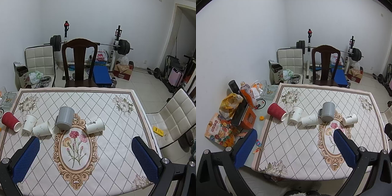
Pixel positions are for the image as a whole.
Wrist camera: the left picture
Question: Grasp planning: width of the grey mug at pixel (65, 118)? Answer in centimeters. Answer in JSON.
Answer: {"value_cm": 8.1}

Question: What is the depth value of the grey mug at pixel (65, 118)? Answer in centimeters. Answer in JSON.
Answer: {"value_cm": 51.4}

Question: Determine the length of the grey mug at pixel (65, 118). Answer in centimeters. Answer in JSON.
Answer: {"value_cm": 12.2}

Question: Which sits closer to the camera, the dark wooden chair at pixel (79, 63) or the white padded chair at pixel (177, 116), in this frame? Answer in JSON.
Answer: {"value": "white padded chair"}

